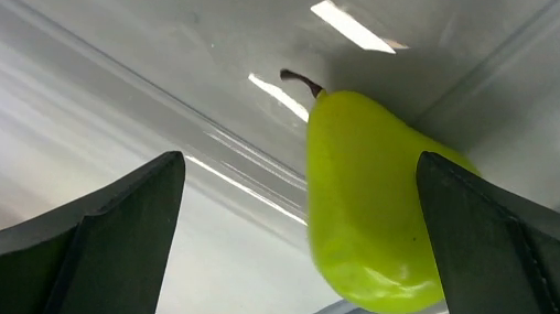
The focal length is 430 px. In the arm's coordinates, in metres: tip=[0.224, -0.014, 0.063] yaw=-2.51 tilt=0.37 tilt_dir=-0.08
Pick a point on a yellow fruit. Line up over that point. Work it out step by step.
Yellow fruit: at (369, 242)
Spot straight below the gripper: (322, 107)
Gap right in the image ≈ 0.028 m
Gap up in the image ≈ -0.021 m
Image right, in the arm's axes = (cos(yaw), sin(yaw)) = (cos(-2.51), sin(-2.51)) = (-0.807, -0.590)
Image up, in the arm's axes = (-sin(yaw), cos(yaw)) = (0.590, -0.807)
Move = gap right × image right + gap up × image up = 0.028 × (-0.807, -0.590) + (-0.021) × (0.590, -0.807) = (-0.035, 0.000) m
Target = tip + move = (0.224, -0.014) + (-0.035, 0.000) = (0.189, -0.014) m
Distance to move = √((-0.035)² + 0.000²) = 0.035 m
Already lined up (within 0.02 m)? 0.035 ≥ 0.02, so no
